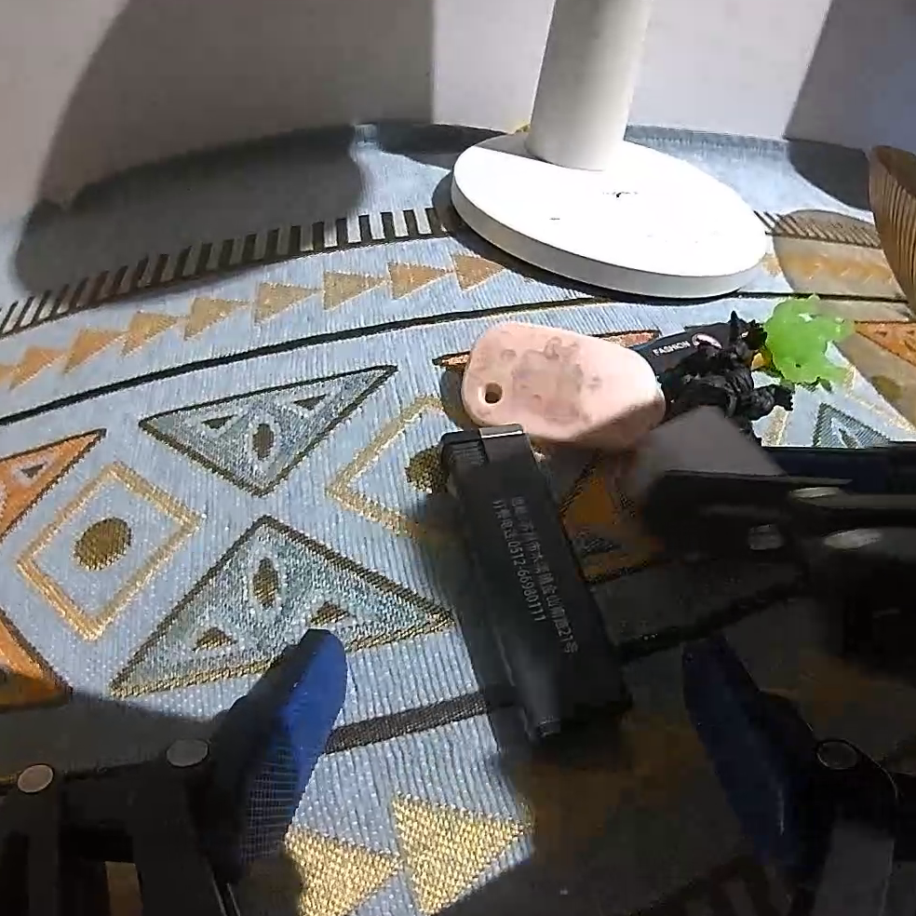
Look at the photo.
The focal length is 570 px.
Suppose the robot picks up the black bar, then the charger. Which way does its hand move between the picks, right or left?
right
Would the charger sit on the left once the photo is rotated through 180 degrees?
yes
